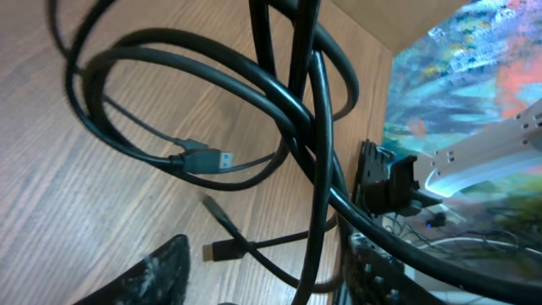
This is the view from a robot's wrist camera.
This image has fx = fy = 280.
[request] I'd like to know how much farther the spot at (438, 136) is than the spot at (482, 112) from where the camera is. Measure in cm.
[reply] 16
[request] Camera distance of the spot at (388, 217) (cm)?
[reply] 49
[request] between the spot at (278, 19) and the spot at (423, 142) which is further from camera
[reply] spot at (423, 142)
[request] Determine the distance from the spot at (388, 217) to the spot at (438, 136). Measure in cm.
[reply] 82
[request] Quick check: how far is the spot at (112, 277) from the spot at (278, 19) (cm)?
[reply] 62
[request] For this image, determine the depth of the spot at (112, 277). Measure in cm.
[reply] 34
